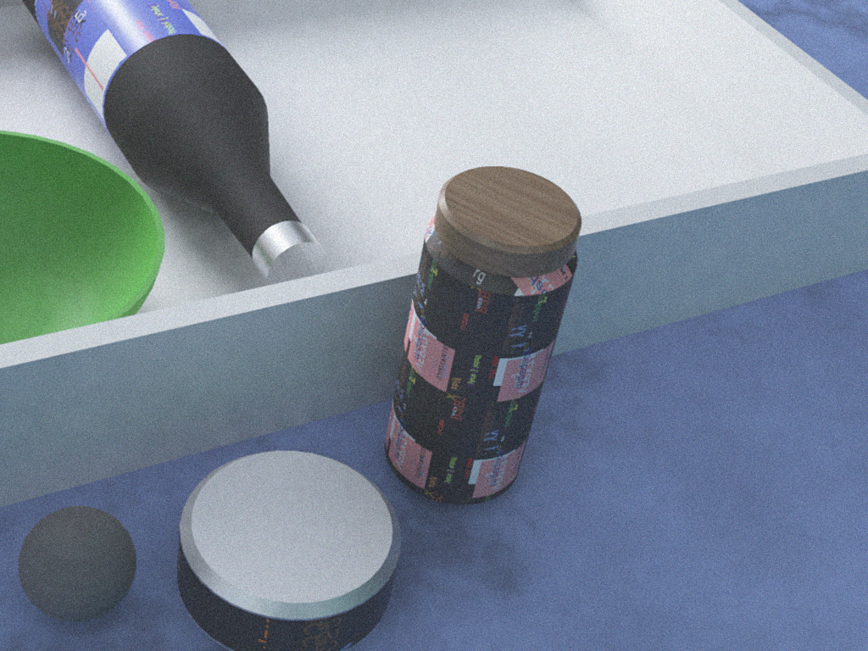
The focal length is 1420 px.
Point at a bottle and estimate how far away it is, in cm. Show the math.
Position in the image: (182, 118)
Endpoints: (130, 165), (252, 83)
Span in the image = sqrt((252 - 130)**2 + (165 - 83)**2) = 147 px
Physical span ~ 7.4 cm
Distance from the camera = focal length * physical span / span in the image = 1420 * 7.4 / 147 = 71.5 cm
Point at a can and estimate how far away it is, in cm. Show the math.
Position in the image: (287, 553)
Endpoints: (178, 550), (399, 550)
Span in the image = 399 - 178 = 221 px
Physical span ~ 8.3 cm
Distance from the camera = focal length * physical span / span in the image = 1420 * 8.3 / 221 = 53.3 cm
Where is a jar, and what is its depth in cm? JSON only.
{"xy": [481, 332], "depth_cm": 54.2}
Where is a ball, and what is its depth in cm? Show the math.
Position in the image: (77, 564)
Endpoints: (19, 564), (136, 564)
Span in the image = 136 - 19 = 117 px
Physical span ~ 4.2 cm
Distance from the camera = focal length * physical span / span in the image = 1420 * 4.2 / 117 = 51.0 cm
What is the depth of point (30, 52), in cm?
82.8
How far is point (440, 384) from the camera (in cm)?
56.4
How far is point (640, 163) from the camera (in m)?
0.842
